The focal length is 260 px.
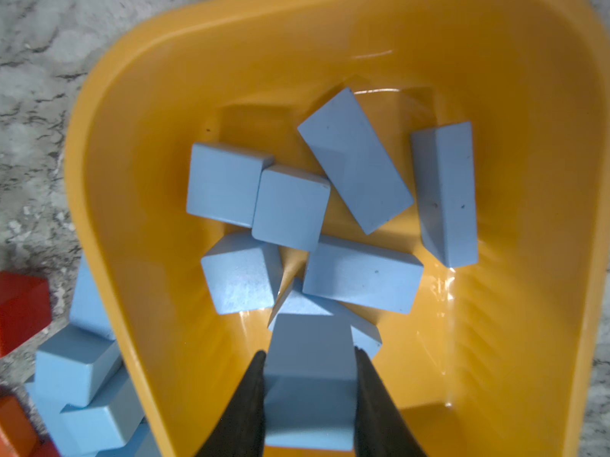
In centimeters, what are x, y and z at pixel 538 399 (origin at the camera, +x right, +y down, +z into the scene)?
(10.0, 6.8, 10.9)

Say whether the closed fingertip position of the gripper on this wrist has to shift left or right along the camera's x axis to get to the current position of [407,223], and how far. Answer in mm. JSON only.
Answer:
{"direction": "right", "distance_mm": 55}

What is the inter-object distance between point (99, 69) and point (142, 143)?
0.027 m

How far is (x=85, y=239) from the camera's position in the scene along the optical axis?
0.274 feet

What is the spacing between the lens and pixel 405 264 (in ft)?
0.434

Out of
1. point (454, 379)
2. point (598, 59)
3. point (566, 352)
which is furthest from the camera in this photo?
point (454, 379)

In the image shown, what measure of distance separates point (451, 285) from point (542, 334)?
1.98 inches

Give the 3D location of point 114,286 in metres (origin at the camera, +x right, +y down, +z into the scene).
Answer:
(-0.064, 0.018, 0.088)

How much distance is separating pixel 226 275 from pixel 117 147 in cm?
6.3

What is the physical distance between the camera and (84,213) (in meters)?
0.081

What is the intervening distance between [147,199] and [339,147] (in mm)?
83

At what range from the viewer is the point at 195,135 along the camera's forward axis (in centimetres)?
12.3

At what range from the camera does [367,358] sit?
0.090m

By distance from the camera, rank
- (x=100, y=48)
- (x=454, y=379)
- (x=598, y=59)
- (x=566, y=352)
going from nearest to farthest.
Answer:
(x=598, y=59) < (x=566, y=352) < (x=100, y=48) < (x=454, y=379)

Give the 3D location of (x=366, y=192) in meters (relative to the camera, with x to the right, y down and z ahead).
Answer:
(0.030, -0.016, 0.123)

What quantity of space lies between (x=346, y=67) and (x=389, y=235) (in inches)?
3.28

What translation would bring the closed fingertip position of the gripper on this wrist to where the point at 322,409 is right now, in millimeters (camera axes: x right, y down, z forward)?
(2, 3, -18)

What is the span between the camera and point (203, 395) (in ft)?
0.422

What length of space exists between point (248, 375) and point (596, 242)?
0.117 metres

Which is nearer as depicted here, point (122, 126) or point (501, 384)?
point (122, 126)

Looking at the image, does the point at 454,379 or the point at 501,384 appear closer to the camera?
the point at 501,384

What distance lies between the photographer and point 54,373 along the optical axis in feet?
0.484

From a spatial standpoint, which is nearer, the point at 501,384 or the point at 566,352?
the point at 566,352

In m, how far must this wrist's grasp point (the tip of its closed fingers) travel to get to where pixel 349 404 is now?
0.022

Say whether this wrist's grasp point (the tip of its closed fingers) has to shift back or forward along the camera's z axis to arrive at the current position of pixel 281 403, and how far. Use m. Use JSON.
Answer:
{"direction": "back", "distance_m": 0.018}

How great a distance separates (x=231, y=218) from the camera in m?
0.114

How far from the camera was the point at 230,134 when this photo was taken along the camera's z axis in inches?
5.22
